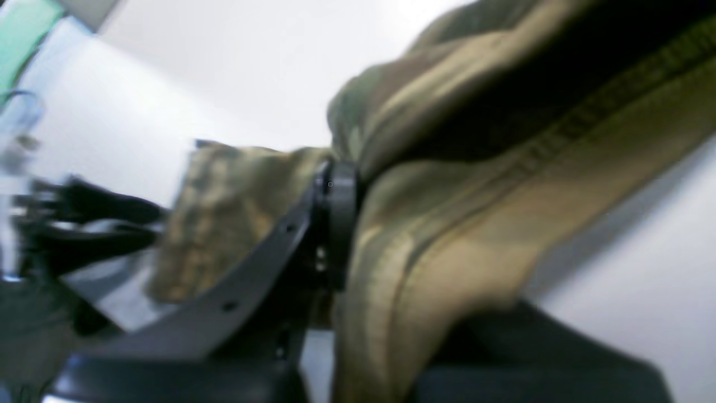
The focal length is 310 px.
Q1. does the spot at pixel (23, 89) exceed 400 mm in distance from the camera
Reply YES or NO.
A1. YES

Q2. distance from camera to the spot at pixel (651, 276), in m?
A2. 0.221 m or so.

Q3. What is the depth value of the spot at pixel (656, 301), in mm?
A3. Roughly 215 mm from the viewpoint.

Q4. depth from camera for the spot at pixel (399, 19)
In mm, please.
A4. Close to 364 mm.

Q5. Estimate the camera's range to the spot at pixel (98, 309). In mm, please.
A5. It's about 345 mm away.

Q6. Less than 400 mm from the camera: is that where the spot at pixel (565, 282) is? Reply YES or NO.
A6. YES

